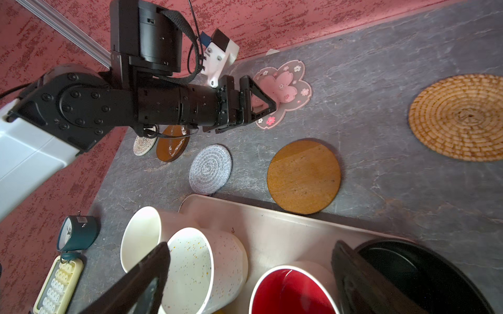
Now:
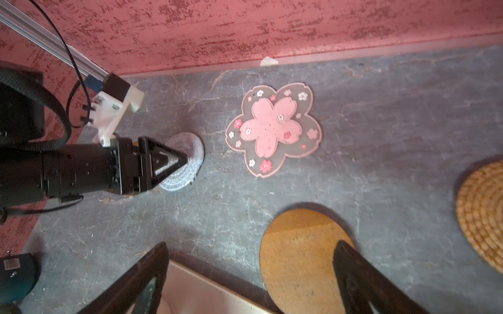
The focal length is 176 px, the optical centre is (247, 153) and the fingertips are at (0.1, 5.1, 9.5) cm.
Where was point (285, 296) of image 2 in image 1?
[286, 199]
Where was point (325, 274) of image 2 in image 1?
[315, 179]
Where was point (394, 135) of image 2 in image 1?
[365, 81]
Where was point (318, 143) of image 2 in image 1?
[309, 97]
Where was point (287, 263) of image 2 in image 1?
[287, 178]
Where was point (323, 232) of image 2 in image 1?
[313, 152]
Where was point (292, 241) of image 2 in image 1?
[290, 163]
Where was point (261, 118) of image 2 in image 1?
[266, 90]
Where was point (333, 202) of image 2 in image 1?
[321, 134]
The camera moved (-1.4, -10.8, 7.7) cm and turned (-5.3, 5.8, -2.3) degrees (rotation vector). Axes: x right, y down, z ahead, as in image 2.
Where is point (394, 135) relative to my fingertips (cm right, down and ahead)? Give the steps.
Match in image 1: (365, 81)
Lens distortion: small, but non-square pixels can throw off triangulation
Depth by eye: about 21.7 cm
Right of the camera = (x - centre x) * depth / focal length = (394 - 247) * 21.7 / 176 = 18.1 cm
Down from the camera = (y - centre y) * depth / focal length = (135 - 153) * 21.7 / 176 = -2.2 cm
From the fingertips = (right, down, depth) - fingertips = (18.1, -2.2, 21.7) - (0.1, 5.1, 9.5) = (18.0, -7.3, 12.2) cm
If I closed now, would that point be between the fingertips? no
